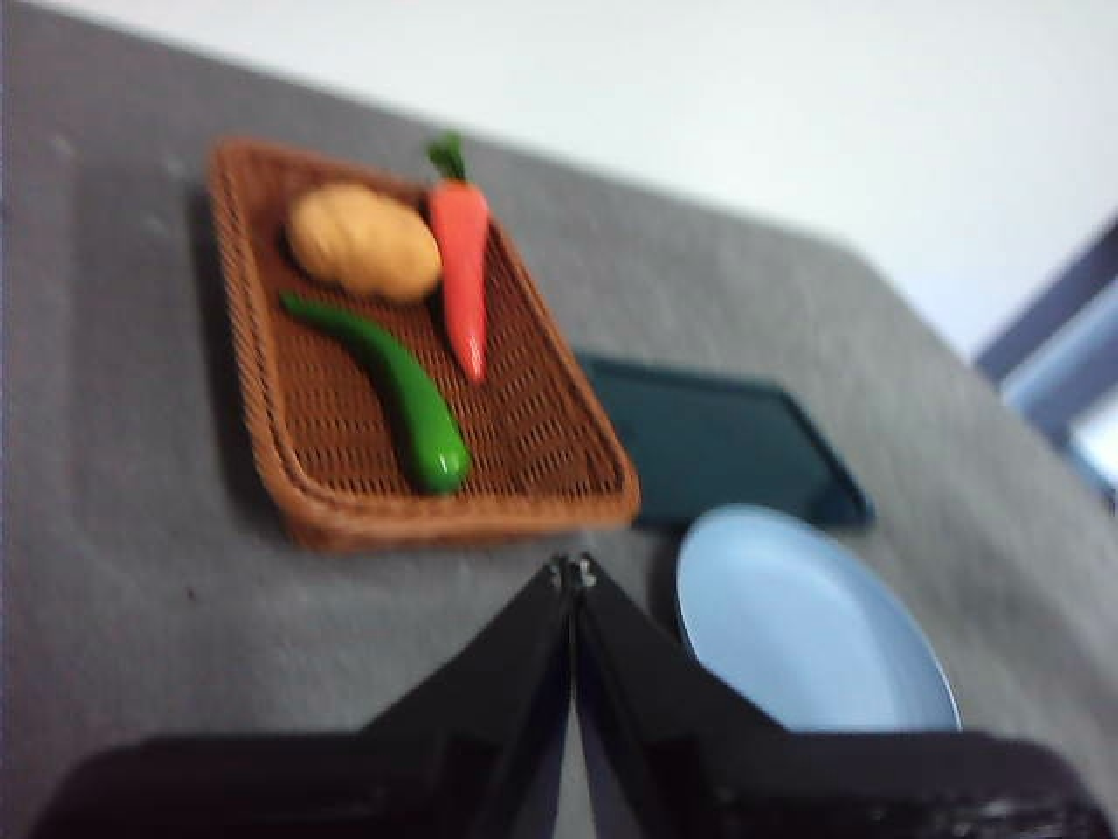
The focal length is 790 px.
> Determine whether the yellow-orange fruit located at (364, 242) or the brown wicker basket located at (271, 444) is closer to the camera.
The brown wicker basket is closer.
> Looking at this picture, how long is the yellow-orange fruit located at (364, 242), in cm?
Looks like 9 centimetres.
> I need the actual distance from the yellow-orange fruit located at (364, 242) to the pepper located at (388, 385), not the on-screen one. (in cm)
I get 10 centimetres.
